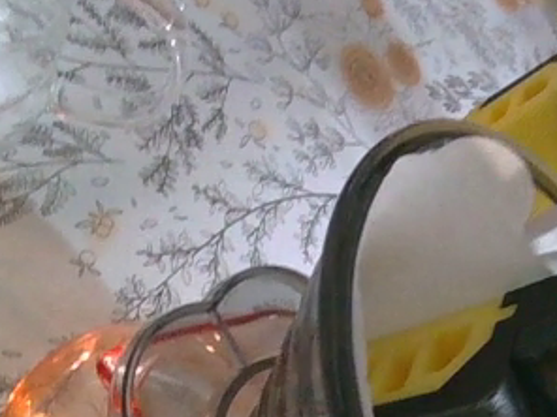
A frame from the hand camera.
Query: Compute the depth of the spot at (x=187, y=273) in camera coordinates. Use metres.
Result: Along the camera's viewing axis, the spot at (x=187, y=273) is 0.287 m out.
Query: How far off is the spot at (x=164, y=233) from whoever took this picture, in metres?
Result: The distance between the lens and the spot at (x=164, y=233) is 0.288 m.
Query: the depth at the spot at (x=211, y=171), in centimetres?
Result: The range from the camera to the spot at (x=211, y=171) is 31.4 cm.
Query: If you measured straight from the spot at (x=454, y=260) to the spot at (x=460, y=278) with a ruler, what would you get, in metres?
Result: The actual distance between the spot at (x=454, y=260) and the spot at (x=460, y=278) is close to 0.004 m.
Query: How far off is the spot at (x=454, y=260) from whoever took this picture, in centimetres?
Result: Along the camera's viewing axis, the spot at (x=454, y=260) is 12.8 cm out.
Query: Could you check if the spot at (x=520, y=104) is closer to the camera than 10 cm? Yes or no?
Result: No
